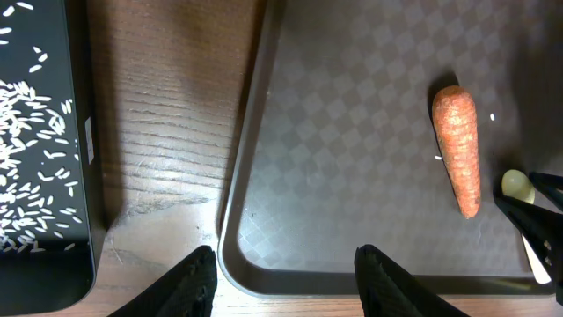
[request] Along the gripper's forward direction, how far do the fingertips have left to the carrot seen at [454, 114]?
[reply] roughly 4.4 in
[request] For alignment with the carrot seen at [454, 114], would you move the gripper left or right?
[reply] right
